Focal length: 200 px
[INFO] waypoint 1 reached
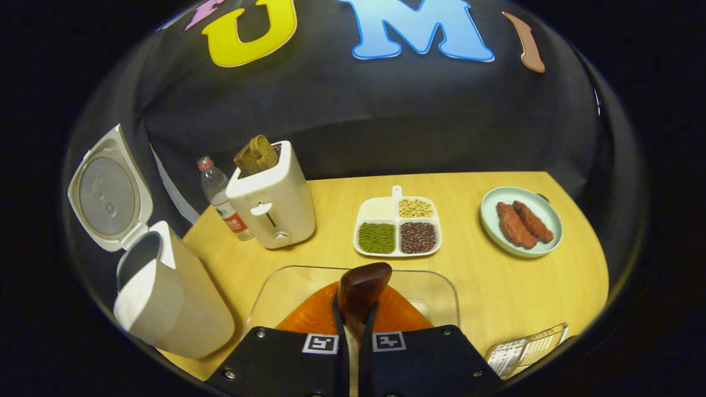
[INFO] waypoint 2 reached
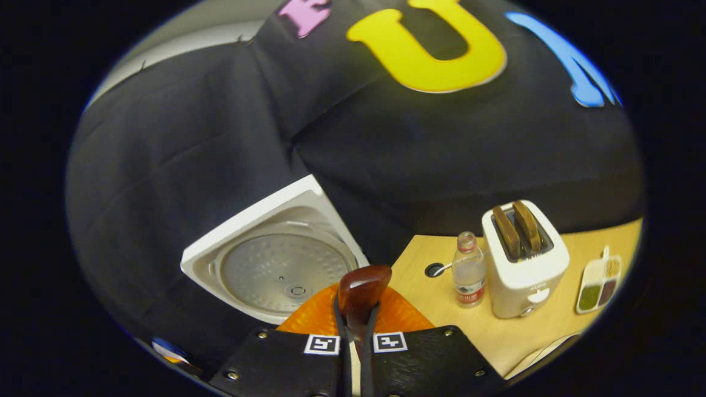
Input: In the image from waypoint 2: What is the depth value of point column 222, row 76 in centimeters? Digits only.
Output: 54.4
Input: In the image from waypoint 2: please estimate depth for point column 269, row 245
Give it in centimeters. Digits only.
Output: 21.5
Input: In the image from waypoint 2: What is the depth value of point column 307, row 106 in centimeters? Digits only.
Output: 51.0
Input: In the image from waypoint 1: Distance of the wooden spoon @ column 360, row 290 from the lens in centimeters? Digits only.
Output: 9.1
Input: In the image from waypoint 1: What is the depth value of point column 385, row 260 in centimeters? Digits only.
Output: 30.0
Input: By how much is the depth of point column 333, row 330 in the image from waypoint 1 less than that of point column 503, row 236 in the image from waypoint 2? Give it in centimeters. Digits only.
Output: 17.0
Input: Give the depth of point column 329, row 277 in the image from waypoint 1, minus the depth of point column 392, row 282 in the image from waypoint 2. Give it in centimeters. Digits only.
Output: -19.4
